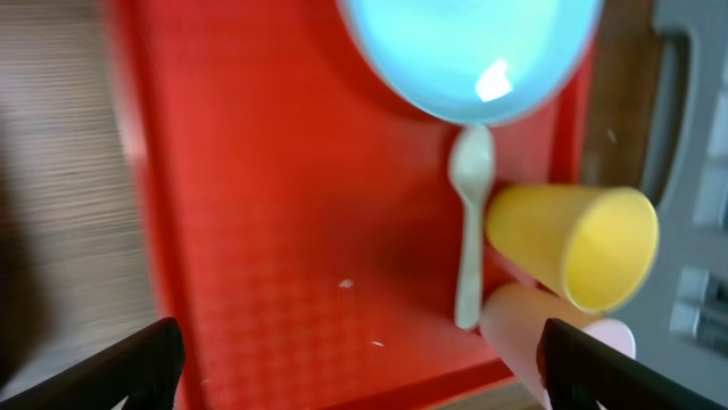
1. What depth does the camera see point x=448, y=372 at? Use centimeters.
30.7 centimeters.
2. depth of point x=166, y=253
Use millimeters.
207 millimeters.
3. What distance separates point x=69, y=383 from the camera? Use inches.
2.4 inches.
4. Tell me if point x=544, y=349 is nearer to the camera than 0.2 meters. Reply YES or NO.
YES.
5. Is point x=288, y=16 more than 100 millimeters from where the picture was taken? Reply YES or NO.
YES.
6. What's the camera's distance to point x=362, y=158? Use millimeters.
241 millimeters.
